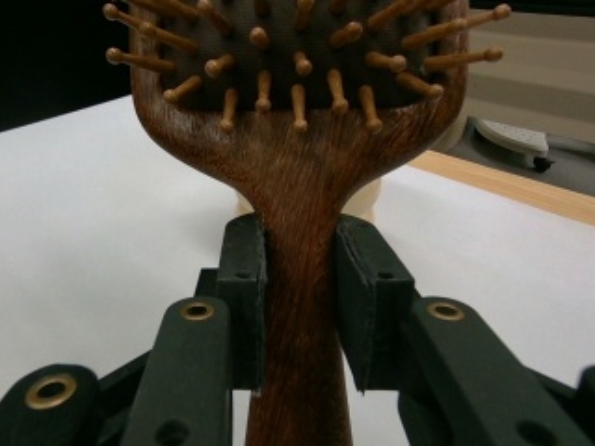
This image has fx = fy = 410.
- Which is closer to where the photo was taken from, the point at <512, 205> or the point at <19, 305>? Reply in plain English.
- the point at <19, 305>
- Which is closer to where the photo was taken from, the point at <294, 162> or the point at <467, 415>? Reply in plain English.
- the point at <467, 415>
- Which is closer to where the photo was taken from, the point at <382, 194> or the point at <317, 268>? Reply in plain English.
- the point at <317, 268>
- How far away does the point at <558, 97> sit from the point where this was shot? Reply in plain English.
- It's about 122.9 cm away.
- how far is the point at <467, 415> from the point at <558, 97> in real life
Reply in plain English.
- 143.9 cm or so.
